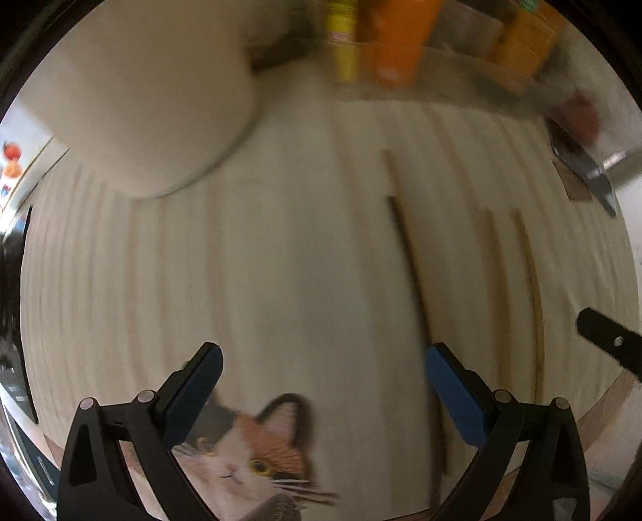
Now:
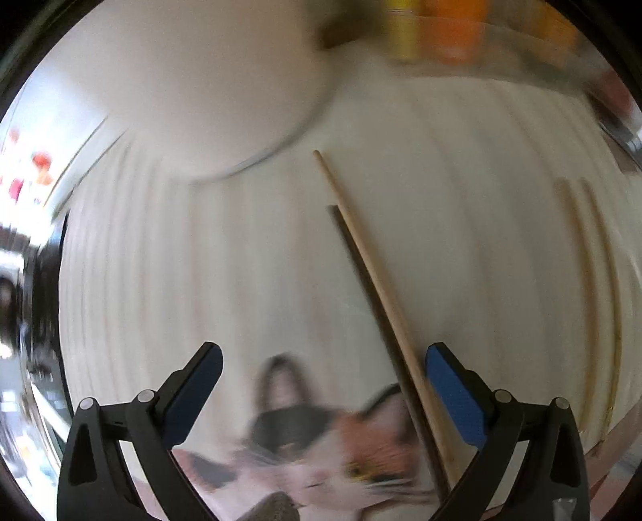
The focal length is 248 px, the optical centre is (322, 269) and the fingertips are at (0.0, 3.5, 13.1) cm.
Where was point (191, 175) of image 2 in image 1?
[131, 194]
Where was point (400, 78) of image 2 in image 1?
[334, 101]
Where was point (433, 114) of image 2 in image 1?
[366, 137]
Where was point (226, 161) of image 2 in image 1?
[160, 182]
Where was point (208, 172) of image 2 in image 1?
[145, 193]
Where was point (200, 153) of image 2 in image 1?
[138, 174]
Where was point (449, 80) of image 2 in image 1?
[387, 104]
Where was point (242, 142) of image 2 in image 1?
[175, 163]
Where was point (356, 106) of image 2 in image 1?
[284, 130]
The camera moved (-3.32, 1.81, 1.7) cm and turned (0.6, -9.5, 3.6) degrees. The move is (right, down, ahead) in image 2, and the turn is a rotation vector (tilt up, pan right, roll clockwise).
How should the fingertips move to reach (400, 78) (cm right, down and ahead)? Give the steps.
In image 1: (334, 101)
Lens distortion: too large to triangulate
Estimated depth ≈ 14.6 cm
Right of the camera ≈ 6.1 cm
Down from the camera ≈ -15.1 cm
From the fingertips = (right, down, depth) - fingertips = (6.1, -15.1, 14.6) - (0.0, 3.5, 13.1) = (6.1, -18.6, 1.5) cm
If I closed now, would that point be between the fingertips? no
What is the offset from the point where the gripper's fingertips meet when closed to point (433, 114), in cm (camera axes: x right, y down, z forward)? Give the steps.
In image 1: (366, 137)
Lens distortion: too large to triangulate
Estimated depth ≈ 13.6 cm
Right of the camera ≈ 7.7 cm
Down from the camera ≈ -10.8 cm
From the fingertips = (right, down, depth) - fingertips = (7.7, -10.8, 13.6) - (0.0, 3.5, 13.1) = (7.7, -14.3, 0.5) cm
If I closed now, would that point be between the fingertips? no
